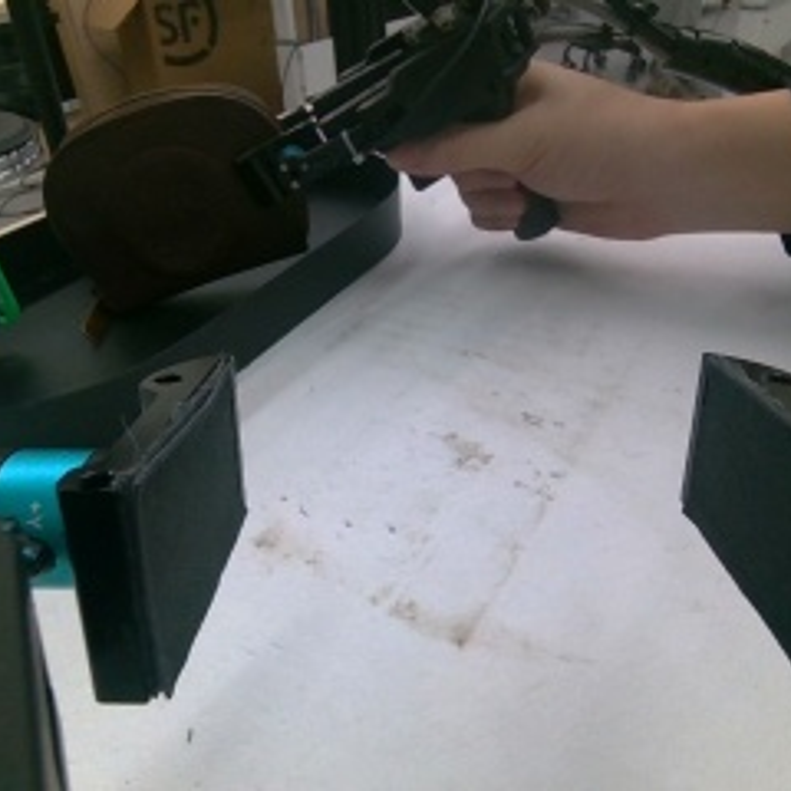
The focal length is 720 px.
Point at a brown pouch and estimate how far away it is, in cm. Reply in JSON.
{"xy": [156, 219], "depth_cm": 30.8}
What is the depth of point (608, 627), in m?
0.195
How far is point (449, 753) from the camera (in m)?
0.169
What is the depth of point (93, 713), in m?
0.181
